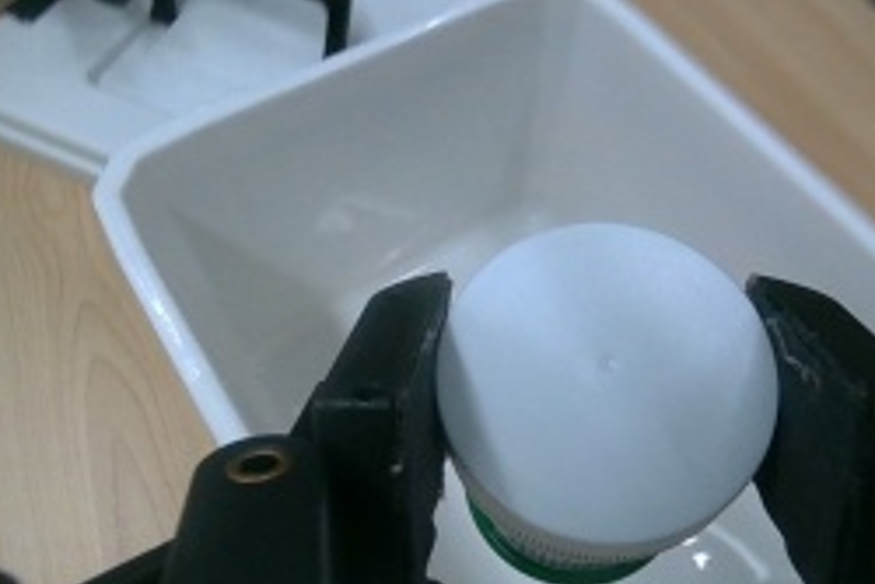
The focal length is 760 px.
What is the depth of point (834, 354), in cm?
7.8
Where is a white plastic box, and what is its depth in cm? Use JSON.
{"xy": [519, 120], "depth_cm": 30.6}
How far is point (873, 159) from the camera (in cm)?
40.4
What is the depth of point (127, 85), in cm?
35.8
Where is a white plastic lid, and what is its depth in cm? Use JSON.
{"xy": [607, 354], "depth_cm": 8.8}
